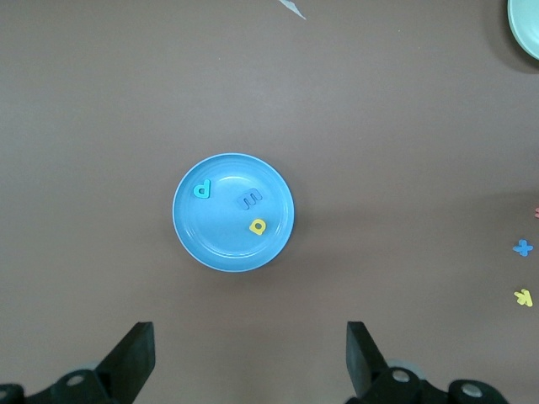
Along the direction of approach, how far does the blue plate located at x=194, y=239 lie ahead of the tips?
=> around 38.5 cm
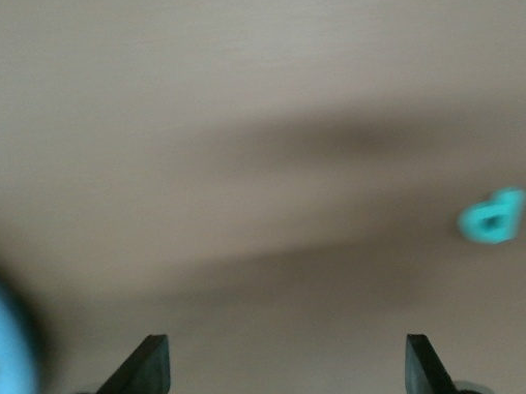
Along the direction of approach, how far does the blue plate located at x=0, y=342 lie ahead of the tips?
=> around 7.3 cm
